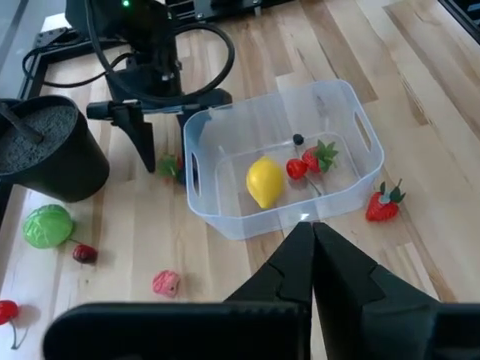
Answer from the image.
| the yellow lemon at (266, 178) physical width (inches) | 1.8 |
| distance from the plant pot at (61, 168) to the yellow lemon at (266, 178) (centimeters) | 24.1 |
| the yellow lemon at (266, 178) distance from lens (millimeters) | 358 |
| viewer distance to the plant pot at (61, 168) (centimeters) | 37.4 |
